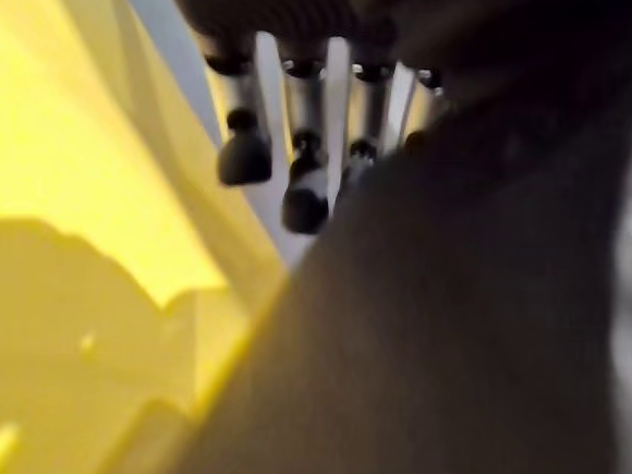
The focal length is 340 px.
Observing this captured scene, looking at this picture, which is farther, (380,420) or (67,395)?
(67,395)

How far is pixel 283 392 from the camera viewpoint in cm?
7.2

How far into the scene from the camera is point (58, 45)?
0.152m

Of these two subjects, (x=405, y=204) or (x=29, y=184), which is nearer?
(x=405, y=204)

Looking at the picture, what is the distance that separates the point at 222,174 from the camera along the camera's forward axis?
0.358 ft

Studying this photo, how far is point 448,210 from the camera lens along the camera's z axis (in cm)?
7.3

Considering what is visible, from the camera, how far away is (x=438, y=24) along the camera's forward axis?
0.057m

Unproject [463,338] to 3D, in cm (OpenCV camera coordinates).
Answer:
(2.7, 1.9, 6.1)

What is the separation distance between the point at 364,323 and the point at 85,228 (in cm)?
13.1

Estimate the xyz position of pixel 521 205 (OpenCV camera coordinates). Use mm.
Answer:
(42, -6, 68)

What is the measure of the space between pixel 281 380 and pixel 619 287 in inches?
2.71

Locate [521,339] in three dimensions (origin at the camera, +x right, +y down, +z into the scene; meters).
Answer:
(0.036, 0.018, 0.058)

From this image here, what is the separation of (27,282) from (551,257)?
16.8cm

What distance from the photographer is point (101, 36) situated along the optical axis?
161mm

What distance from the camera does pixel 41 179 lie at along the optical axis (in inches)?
5.58

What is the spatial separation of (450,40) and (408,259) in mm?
41

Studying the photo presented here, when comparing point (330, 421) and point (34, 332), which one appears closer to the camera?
point (330, 421)

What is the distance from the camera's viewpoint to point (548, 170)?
62mm

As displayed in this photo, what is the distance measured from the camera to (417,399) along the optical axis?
59 mm

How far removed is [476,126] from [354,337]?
0.157ft

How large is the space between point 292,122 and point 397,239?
5.7 cm
